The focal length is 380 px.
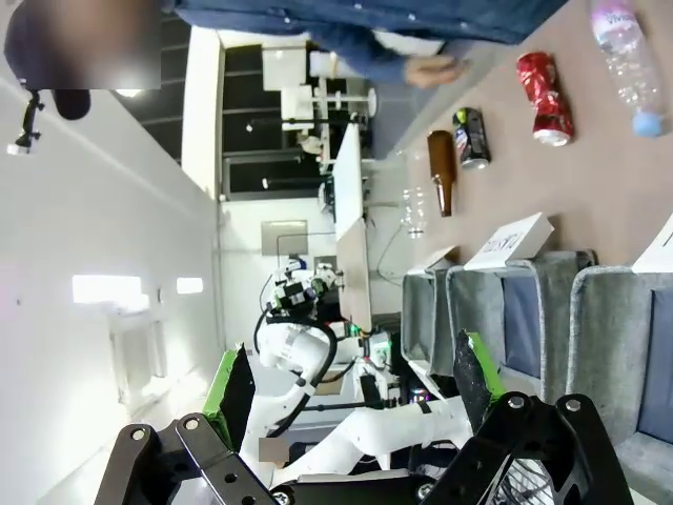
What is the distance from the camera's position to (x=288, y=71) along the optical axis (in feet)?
15.140

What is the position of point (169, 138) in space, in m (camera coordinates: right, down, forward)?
(-2.241, -1.572, 4.455)

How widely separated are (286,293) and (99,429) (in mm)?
2120

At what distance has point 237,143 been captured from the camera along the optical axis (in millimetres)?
4909

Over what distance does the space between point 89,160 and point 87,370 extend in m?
1.442

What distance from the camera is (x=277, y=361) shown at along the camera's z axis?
39.39 inches

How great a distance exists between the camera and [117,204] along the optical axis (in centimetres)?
261.3

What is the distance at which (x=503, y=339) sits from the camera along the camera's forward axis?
0.615 metres

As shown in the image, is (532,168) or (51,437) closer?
(532,168)

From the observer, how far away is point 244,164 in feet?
16.123

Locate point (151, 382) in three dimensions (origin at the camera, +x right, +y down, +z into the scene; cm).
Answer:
(-165.8, 107.3, 292.9)

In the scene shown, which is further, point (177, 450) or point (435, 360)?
point (435, 360)

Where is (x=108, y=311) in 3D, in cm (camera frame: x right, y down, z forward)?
(-170.7, 38.5, 241.8)

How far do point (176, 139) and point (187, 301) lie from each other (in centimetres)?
212.6

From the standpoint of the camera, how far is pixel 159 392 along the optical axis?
3052 millimetres

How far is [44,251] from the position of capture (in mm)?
1740

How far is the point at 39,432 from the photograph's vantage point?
4.667 ft

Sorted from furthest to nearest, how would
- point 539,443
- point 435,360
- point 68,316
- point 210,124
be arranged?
point 210,124 > point 68,316 > point 435,360 > point 539,443

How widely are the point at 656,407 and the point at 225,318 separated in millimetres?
5074

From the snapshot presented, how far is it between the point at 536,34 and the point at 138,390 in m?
3.285

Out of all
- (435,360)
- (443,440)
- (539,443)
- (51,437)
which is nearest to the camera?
(539,443)

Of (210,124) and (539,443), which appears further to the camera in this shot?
(210,124)

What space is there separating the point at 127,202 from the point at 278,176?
2.429m
